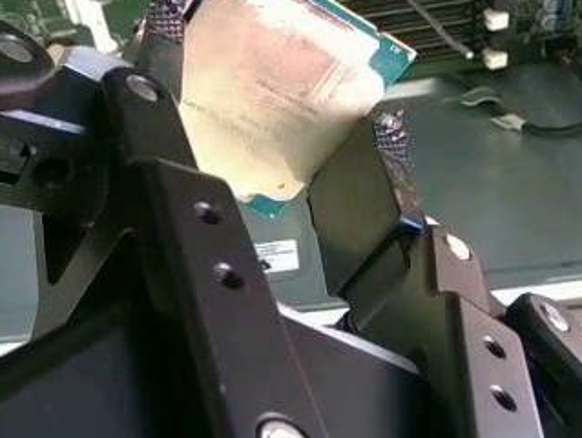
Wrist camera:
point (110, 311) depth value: 7.6 centimetres
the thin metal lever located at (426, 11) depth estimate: 33.0 centimetres
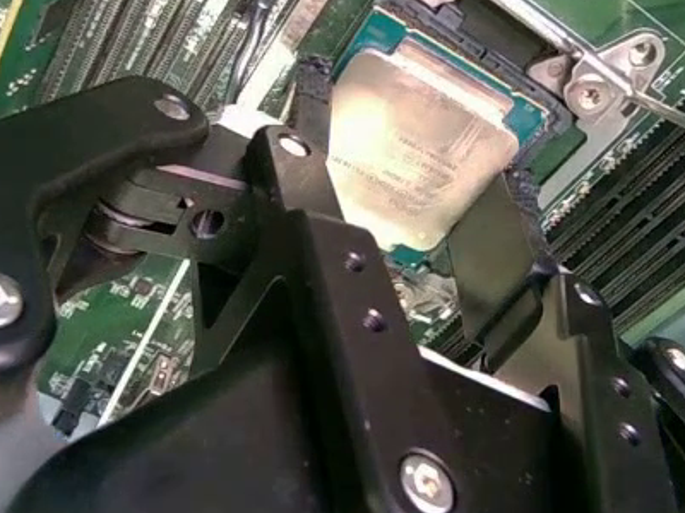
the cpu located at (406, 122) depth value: 14.1 centimetres
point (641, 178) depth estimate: 15.5 centimetres
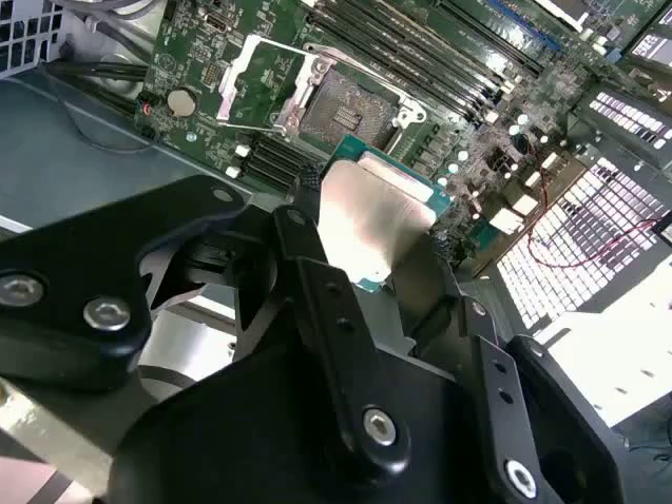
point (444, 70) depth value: 29.3 centimetres
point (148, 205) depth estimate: 8.9 centimetres
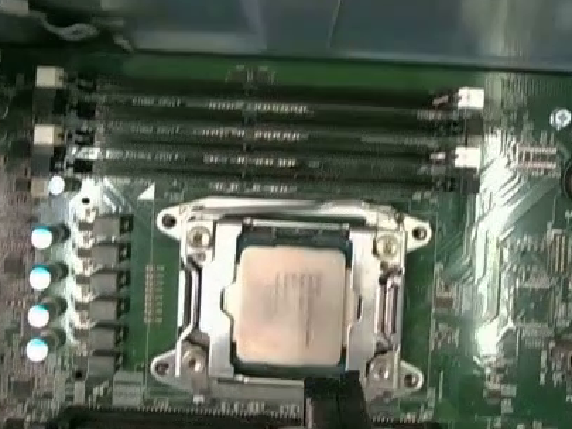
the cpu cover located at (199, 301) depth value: 21.1 centimetres
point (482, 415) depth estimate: 21.7 centimetres
